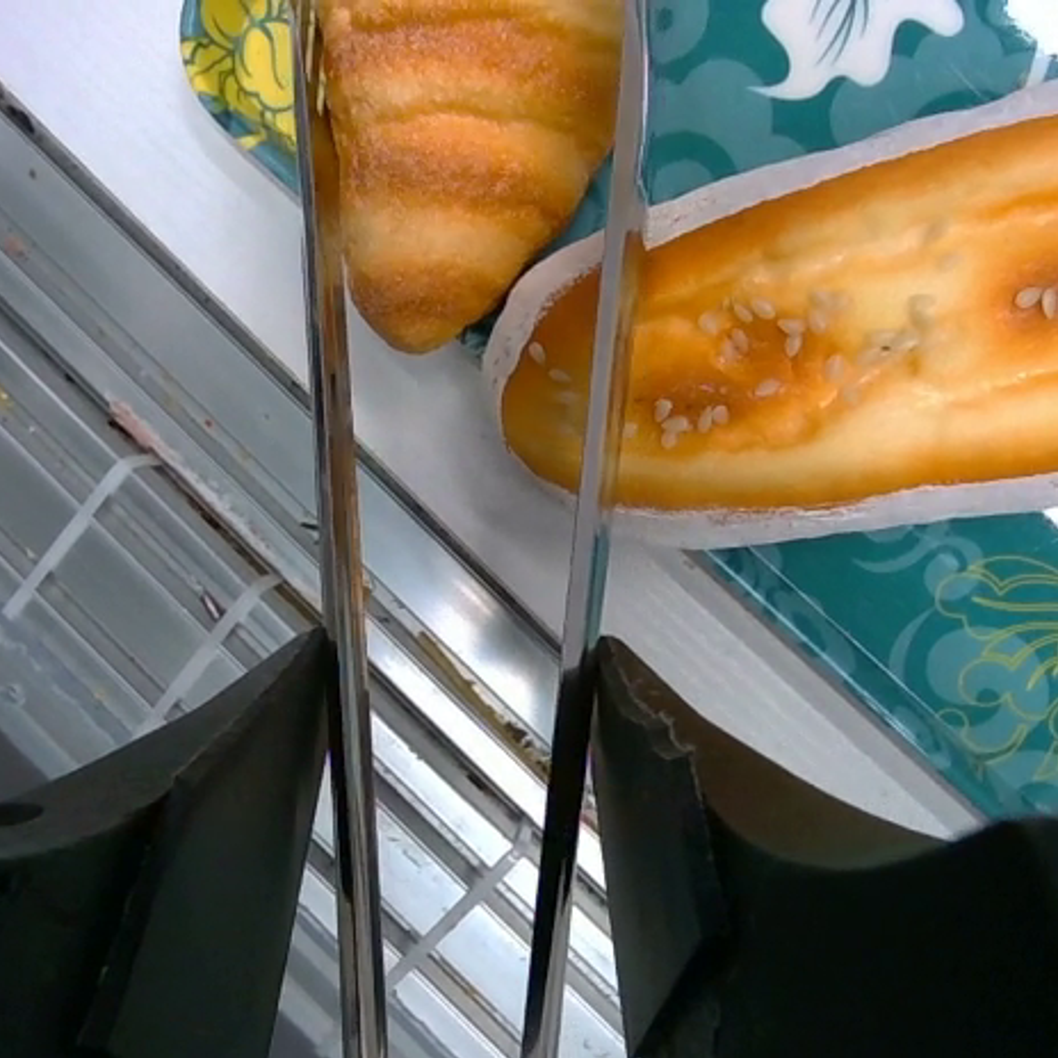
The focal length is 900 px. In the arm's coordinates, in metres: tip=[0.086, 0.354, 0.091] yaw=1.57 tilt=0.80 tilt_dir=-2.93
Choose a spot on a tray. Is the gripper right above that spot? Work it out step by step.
Tray: pixel (1045, 660)
Where the gripper would land: (538, 594)
Offset right in the image ≈ 0.116 m
Offset up in the image ≈ -0.011 m
Image right, in the arm's axes = (cos(yaw), sin(yaw)) = (cos(1.57), sin(1.57)) = (0.001, 1.000)
Image up, in the arm's axes = (-sin(yaw), cos(yaw)) = (-1.000, 0.001)
Move = offset right × image right + offset up × image up = 0.116 × (0.001, 1.000) + (-0.011) × (-1.000, 0.001) = (0.011, 0.116) m
New position = tip + move = (0.086, 0.354) + (0.011, 0.116) = (0.097, 0.470) m
Length of the move = √(0.011² + 0.116²) = 0.117 m
Lined up (within 0.02 m)? 0.117 ≥ 0.02, so no
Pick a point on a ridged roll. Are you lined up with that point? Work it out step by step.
Ridged roll: pixel (452, 160)
Where the gripper would land: (538, 594)
Offset right in the image ≈ -0.008 m
Offset up in the image ≈ 0.088 m
Image right, in the arm's axes = (cos(yaw), sin(yaw)) = (cos(1.57), sin(1.57)) = (0.001, 1.000)
Image up, in the arm's axes = (-sin(yaw), cos(yaw)) = (-1.000, 0.001)
Move = offset right × image right + offset up × image up = -0.008 × (0.001, 1.000) + 0.088 × (-1.000, 0.001) = (-0.088, -0.008) m
New position = tip + move = (0.086, 0.354) + (-0.088, -0.008) = (-0.002, 0.346) m
Length of the move = √((-0.088)² + (-0.008)²) = 0.088 m
Lined up (within 0.02 m)? 0.088 ≥ 0.02, so no
